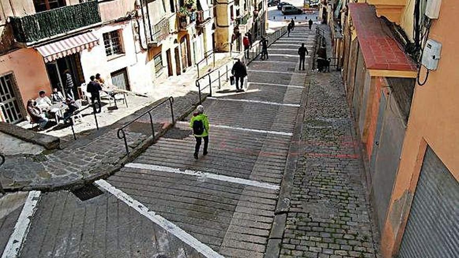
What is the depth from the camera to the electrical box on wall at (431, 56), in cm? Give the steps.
Edges: (435, 40), (427, 69)
True size across the line of sight ≈ 35.8 cm
Apparent size = √((435 − 427)² + (69 − 40)²) = 30 px
Focal length ≈ 370 px
Distance from the camera = focal length × true size ÷ apparent size = 370 × 35.8 ÷ 30 = 441.5 cm
